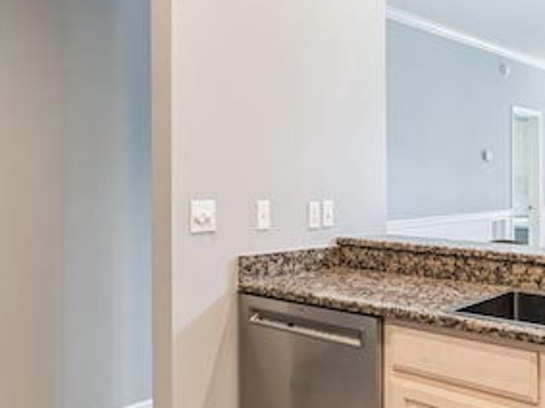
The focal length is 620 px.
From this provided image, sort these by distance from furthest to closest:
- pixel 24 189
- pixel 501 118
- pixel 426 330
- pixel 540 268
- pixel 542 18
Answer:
pixel 501 118 → pixel 542 18 → pixel 24 189 → pixel 540 268 → pixel 426 330

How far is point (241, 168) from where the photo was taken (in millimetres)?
2377

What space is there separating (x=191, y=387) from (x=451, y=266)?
1.09m

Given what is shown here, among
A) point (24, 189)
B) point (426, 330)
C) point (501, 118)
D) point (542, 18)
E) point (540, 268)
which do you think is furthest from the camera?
point (501, 118)

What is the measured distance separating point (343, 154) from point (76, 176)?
1.32 m

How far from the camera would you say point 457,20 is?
564 centimetres

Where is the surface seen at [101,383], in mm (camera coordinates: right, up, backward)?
(-892, -933, -3169)

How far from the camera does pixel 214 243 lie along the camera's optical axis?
2.29m

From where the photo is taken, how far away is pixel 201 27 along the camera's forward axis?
2.23 meters

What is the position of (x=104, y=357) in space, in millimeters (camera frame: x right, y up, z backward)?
(-876, -796, -3182)

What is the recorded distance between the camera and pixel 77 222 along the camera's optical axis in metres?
3.06

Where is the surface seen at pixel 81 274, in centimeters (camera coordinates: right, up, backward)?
(-97, -35, -308)

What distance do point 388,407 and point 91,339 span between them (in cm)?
171

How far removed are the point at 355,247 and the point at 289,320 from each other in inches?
25.7

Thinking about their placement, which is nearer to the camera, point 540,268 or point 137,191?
point 540,268

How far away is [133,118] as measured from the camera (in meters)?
3.30

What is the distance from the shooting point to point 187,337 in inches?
86.9

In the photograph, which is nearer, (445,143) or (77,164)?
(77,164)

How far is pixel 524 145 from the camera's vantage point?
7780mm

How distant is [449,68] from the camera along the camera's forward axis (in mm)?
6023

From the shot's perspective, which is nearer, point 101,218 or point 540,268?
point 540,268

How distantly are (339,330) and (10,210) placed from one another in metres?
1.66

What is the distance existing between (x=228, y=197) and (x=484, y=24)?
14.4 feet
